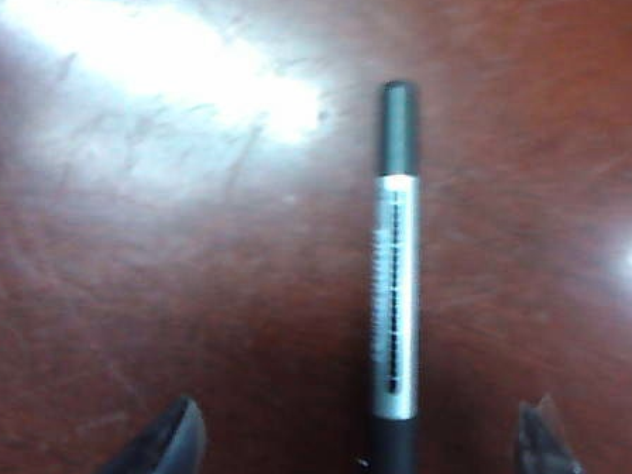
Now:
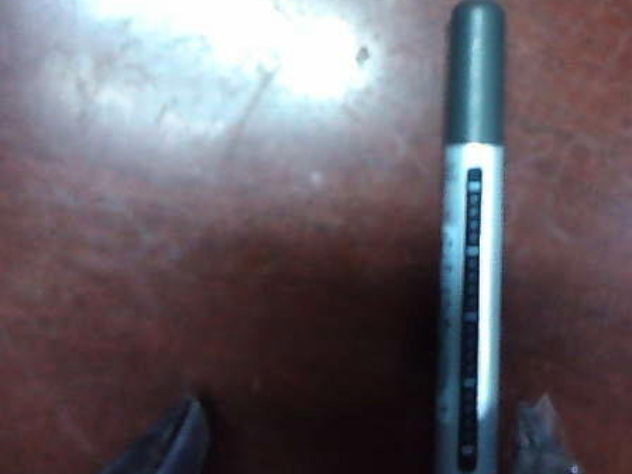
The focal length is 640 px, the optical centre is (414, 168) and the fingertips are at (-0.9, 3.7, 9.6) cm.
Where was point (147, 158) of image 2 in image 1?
[174, 187]
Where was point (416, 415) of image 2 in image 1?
[359, 360]
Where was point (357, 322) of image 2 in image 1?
[318, 297]
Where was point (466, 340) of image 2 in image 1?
[392, 306]
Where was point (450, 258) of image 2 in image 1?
[381, 251]
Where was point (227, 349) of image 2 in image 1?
[227, 317]
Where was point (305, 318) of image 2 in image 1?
[282, 294]
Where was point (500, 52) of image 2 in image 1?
[413, 115]
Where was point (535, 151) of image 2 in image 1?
[441, 180]
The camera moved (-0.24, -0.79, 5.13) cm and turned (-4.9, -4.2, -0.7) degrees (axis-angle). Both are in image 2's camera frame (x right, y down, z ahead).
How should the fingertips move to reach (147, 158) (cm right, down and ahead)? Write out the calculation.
In image 1: (174, 187)
Lens distortion: small
Without the rotation = (174, 187) rotated by (4.9, 4.2, 0.7) degrees = (226, 130)
Parallax in x = 226 - 147 = 79 px
Pixels from centre = 226 - 414 = -188 px
Depth = (focal length * move right - pixels from centre * move ahead) / parallax = (640 * (-0.24) - (-188) * 5.13) / 79 = (-153.6 - (-964.44)) / 79 = 810.84 / 79 = 10.3 cm
Right of the camera = (x - centre x) * depth / focal length = (147 - 414) * 10.3 / 640 = -4.3 cm
Down from the camera = (y - centre y) * depth / focal length = (158 - 168) * 10.3 / 640 = -0.2 cm
Offset = (right, down, depth) - fingertips = (-4.3, -0.2, 10.3) - (-0.9, 3.7, 9.6) = (-3.4, -3.9, 0.7) cm
Would closing now pinch that exact spot? no
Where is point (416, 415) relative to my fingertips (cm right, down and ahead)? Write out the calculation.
In image 1: (359, 360)
Lens distortion: small
Without the rotation = (359, 360) rotated by (4.9, 4.2, 0.7) degrees = (405, 301)
Parallax in y = 301 - 415 = -114 px
Pixels from centre = 301 - 168 = 133 px
Depth = (focal length * move down - pixels from centre * move ahead) / parallax = (640 * (-0.79) - 133 * 5.13) / (-114) = (-505.6 - 682.29) / (-114) = -1187.89 / (-114) = 10.4 cm
Right of the camera = (x - centre x) * depth / focal length = (416 - 414) * 10.4 / 640 = 0.0 cm
Down from the camera = (y - centre y) * depth / focal length = (415 - 168) * 10.4 / 640 = 4.0 cm
Offset = (right, down, depth) - fingertips = (0.0, 4.0, 10.4) - (-0.9, 3.7, 9.6) = (0.9, 0.3, 0.8) cm
Would closing now pinch that exact spot? maybe
